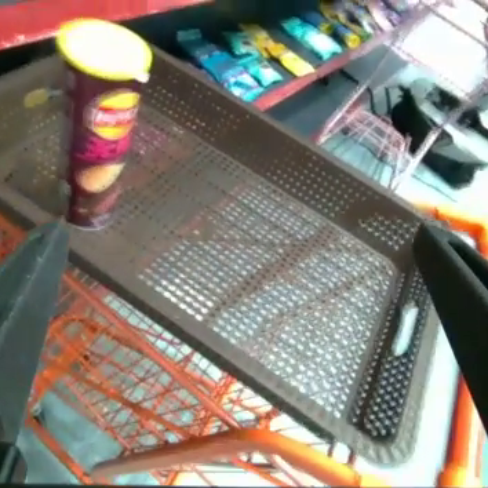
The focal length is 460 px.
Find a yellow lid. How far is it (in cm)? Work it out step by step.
Position in the image: (102, 48)
Edge pixels: (57, 38), (151, 61)
Apparent span = √((151 − 57)² + (61 − 38)²) = 97 px
True span ≈ 7.3 cm
Distance = focal length × true span / apparent span = 460 × 7.3 / 97 = 34.6 cm
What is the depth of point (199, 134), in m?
0.624
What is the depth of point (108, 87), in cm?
35.2
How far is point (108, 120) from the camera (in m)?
0.378
